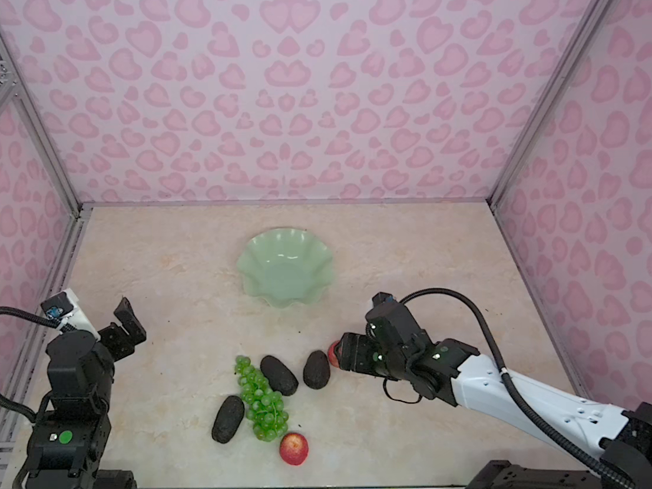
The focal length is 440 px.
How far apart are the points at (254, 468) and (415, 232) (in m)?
0.71
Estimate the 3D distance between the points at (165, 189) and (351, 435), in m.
0.79
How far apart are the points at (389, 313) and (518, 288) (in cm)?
58.6
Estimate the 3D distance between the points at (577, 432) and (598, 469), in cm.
6.4
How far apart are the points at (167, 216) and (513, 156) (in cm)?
92.8
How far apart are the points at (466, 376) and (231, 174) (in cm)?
80.3
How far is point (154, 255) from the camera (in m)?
1.12
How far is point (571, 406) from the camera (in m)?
0.48
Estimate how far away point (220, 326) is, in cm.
99.7
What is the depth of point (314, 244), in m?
1.07
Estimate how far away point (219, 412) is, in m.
0.83
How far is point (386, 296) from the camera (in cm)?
80.5
